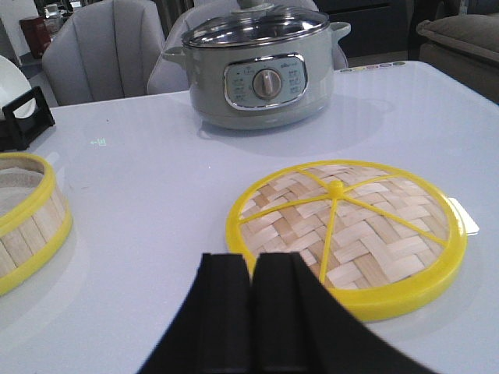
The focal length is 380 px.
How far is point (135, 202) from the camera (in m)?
0.481
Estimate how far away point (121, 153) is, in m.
0.615
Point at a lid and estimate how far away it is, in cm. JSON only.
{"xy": [375, 230], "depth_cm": 32.6}
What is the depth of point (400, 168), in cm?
47.1
